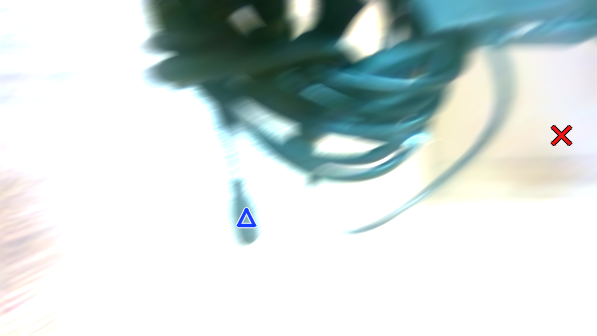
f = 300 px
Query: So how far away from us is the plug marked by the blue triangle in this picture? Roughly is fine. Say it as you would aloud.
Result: two hundred nineteen millimetres
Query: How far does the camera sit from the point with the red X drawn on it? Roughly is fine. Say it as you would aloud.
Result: seven hundred forty-five millimetres
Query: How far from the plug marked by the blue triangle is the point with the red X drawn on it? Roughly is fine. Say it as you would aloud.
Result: eight hundred seventy-two millimetres
